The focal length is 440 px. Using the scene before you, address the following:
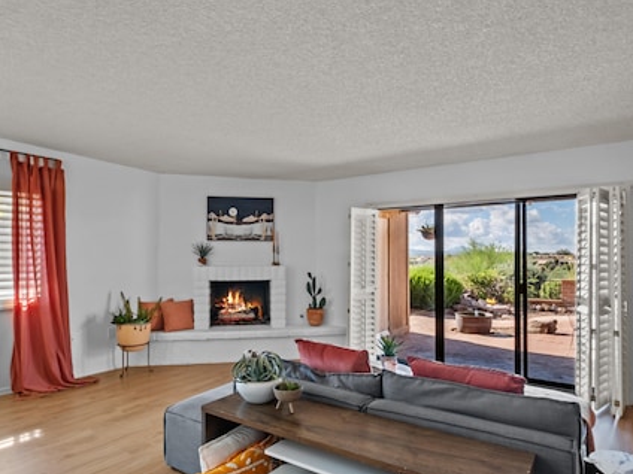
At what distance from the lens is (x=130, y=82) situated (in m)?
2.77

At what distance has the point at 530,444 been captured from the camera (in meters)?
1.56

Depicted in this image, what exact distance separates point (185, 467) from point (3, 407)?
2.18 m

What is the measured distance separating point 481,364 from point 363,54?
160 inches

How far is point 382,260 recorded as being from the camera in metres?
6.08

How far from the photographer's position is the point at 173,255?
18.4 feet

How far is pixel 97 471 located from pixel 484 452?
7.69 ft

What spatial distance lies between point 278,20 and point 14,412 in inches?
147

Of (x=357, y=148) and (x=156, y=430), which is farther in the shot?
(x=357, y=148)

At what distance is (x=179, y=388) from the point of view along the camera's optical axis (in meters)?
4.31

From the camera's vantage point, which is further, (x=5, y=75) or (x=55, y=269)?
(x=55, y=269)

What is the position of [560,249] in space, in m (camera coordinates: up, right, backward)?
(-0.14, 2.56, -4.61)

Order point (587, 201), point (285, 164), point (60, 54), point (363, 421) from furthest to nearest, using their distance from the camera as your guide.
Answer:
point (285, 164) > point (587, 201) > point (60, 54) > point (363, 421)

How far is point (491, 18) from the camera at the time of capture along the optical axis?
205 cm

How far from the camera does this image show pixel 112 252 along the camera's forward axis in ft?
16.6

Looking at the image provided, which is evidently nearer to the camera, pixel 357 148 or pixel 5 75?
pixel 5 75

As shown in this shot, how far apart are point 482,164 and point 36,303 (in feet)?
15.8

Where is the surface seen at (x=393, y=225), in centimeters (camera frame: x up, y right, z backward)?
(15, 108, -617)

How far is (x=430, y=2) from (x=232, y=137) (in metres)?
2.40

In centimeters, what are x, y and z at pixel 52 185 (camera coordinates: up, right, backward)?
(52, -266, -439)

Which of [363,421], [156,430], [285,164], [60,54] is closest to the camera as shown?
[363,421]

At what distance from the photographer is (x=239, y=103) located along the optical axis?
10.3 feet

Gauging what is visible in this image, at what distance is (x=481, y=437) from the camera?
165 centimetres
